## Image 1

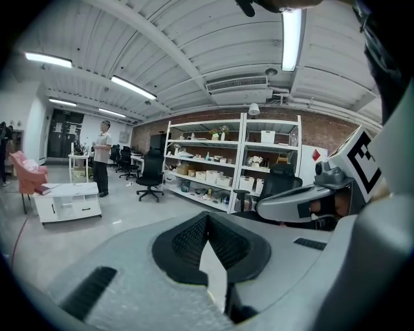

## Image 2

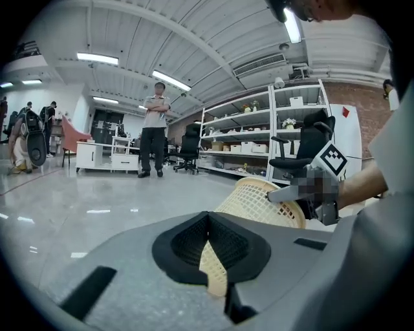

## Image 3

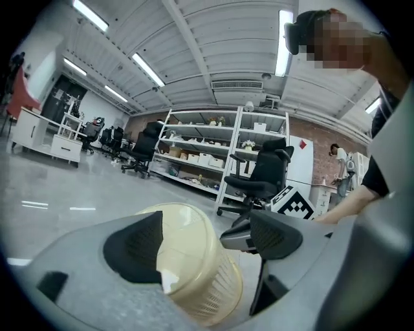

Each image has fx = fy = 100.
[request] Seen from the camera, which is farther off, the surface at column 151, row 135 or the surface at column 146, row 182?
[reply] The surface at column 151, row 135
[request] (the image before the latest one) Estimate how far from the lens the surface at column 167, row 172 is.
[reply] 7 feet
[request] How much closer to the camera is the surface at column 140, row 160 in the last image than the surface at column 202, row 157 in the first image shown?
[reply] 3 feet
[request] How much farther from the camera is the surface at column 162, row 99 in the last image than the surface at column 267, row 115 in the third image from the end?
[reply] 4 feet
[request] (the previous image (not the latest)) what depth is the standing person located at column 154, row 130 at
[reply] 5 feet
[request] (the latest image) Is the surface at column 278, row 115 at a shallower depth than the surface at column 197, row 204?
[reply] No
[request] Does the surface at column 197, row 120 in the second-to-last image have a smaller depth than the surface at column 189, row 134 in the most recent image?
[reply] No
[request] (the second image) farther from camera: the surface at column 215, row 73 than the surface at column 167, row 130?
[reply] No
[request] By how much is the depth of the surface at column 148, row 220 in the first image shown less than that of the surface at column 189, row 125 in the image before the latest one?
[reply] 8 feet
